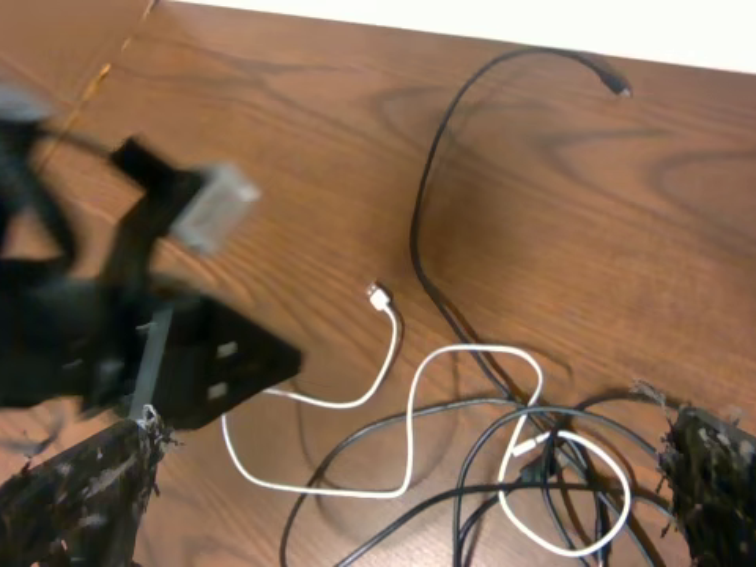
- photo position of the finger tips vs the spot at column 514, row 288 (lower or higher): Lower.
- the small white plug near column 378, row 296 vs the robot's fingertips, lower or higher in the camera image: Higher.
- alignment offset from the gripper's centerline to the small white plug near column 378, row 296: 1.9 cm left, then 13.3 cm down.
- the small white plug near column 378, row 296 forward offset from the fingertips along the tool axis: 34.0 cm.
